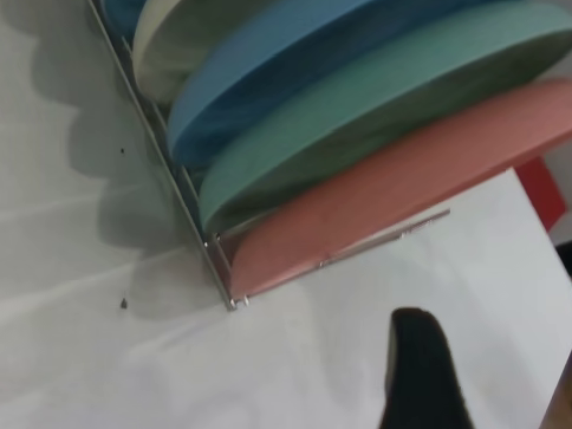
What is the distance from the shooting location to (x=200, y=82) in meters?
0.280

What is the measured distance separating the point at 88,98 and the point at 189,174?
60 mm

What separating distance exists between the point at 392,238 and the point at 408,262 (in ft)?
0.074

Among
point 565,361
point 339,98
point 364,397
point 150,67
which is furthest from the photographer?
point 565,361

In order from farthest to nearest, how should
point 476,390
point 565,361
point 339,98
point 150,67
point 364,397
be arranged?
point 565,361 → point 476,390 → point 364,397 → point 150,67 → point 339,98

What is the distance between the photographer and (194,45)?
1.027 feet

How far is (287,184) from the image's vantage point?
11.93 inches

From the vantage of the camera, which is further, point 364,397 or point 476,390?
point 476,390

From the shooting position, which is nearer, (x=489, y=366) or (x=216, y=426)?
(x=216, y=426)

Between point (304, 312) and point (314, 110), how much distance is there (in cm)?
18.0

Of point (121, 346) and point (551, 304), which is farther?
point (551, 304)

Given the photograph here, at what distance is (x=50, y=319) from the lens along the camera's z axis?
0.295m

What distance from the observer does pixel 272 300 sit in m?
0.392

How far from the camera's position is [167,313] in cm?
33.8

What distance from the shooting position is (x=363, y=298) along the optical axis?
0.453 meters

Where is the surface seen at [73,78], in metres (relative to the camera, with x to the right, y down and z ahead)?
(-0.101, -0.065, 0.345)

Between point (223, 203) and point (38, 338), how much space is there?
90 millimetres

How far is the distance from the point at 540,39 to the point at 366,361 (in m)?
0.234

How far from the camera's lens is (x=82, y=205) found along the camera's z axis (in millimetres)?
324

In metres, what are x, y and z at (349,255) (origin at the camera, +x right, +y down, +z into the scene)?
(0.040, 0.026, 0.456)

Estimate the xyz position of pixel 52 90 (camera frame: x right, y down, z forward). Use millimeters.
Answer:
(-107, -57, 334)

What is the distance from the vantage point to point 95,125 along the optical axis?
1.131 ft

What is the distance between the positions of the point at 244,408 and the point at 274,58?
17.4 centimetres
